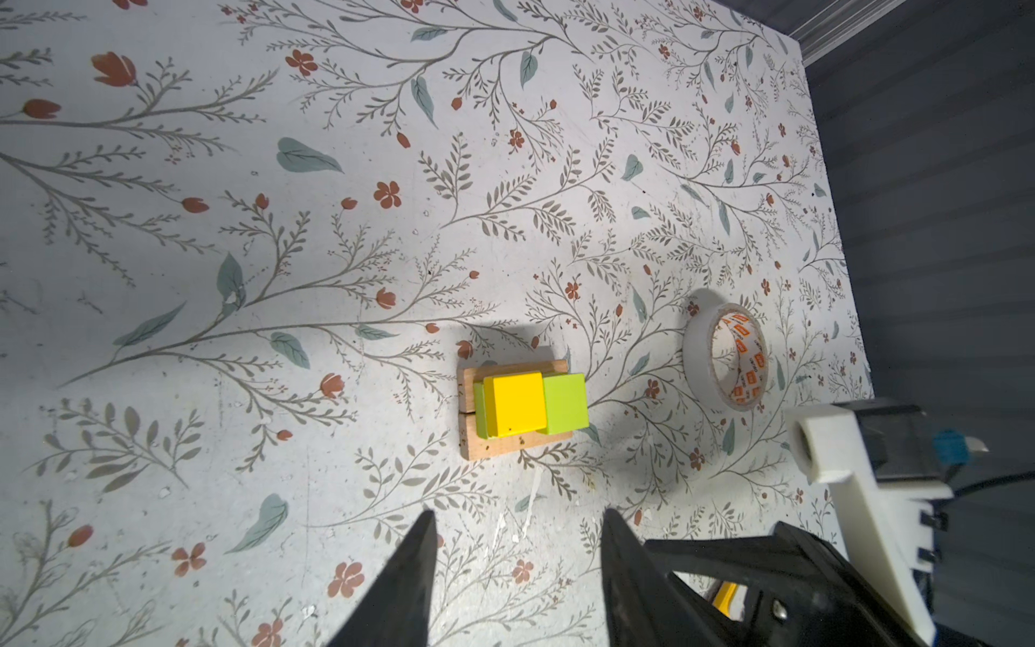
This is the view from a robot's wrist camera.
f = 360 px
Making a collage where they overlap and the real depth order is kept, which of the yellow block at (x=515, y=400) or the tape roll at (x=724, y=342) goes behind?
=> The tape roll.
With only the camera's flash as light, would the yellow block at (x=515, y=400) receive less flash light than the tape roll at (x=724, y=342)?
=> No.
If the tape roll at (x=724, y=342) should be pushed away from the green block at (x=566, y=387), do the fingers go on its left or right side in the camera image?
=> Left.
From the camera's view, which of left or right makes the statement 'the green block at (x=566, y=387) lies to the ___ of the tape roll at (x=724, y=342)' true?
=> Left.
